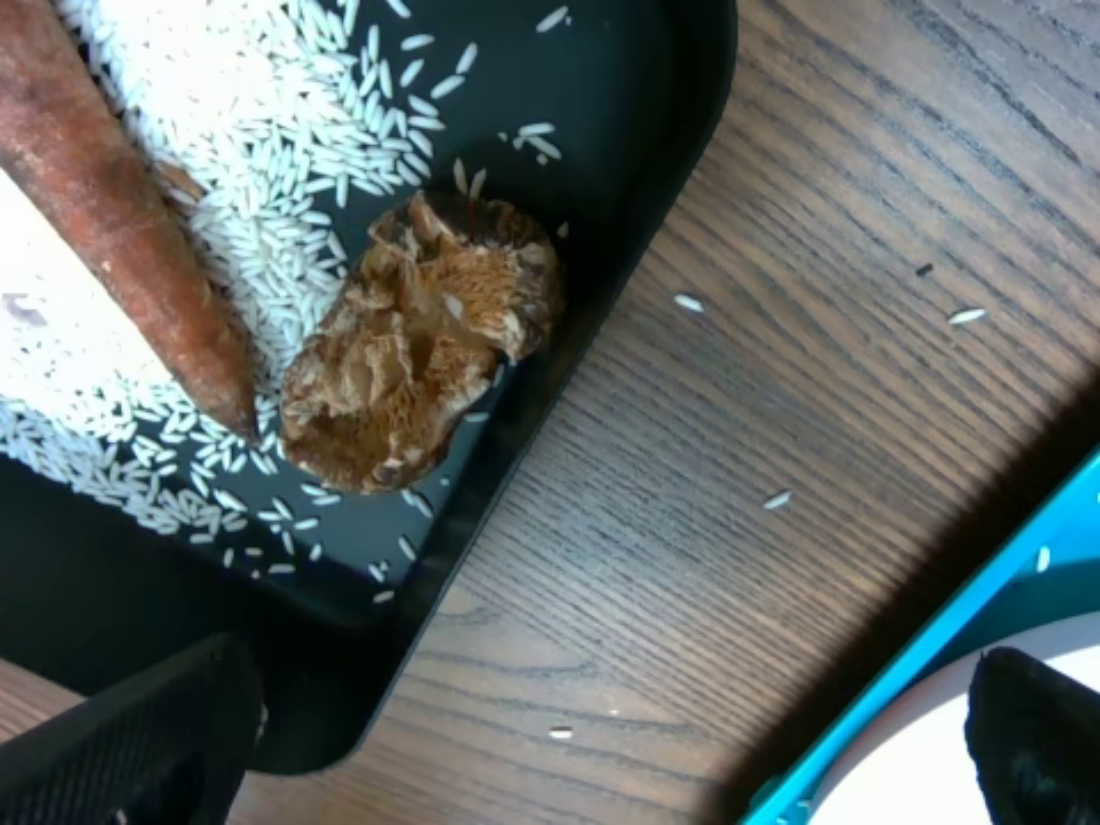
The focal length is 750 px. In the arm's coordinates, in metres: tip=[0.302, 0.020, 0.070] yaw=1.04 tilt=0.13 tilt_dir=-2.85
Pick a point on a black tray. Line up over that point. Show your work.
Black tray: at (26, 569)
Going straight down, the gripper lands at: (645, 440)
Gap right in the picture ≈ -0.141 m
Gap up in the picture ≈ -0.029 m
Picture right, in the arm's axes = (cos(yaw), sin(yaw)) = (cos(1.04), sin(1.04)) = (0.506, 0.862)
Picture up, in the arm's axes = (-sin(yaw), cos(yaw)) = (-0.862, 0.506)
Move = gap right · picture right + gap up · picture up = -0.141 · (0.506, 0.862) + (-0.029) · (-0.862, 0.506) = (-0.046, -0.136) m
Goal = tip + move = (0.302, 0.020) + (-0.046, -0.136) = (0.256, -0.116) m
Length of the move = √((-0.046)² + (-0.136)²) = 0.144 m
Already lined up (within 0.02 m)? 0.144 ≥ 0.02, so no
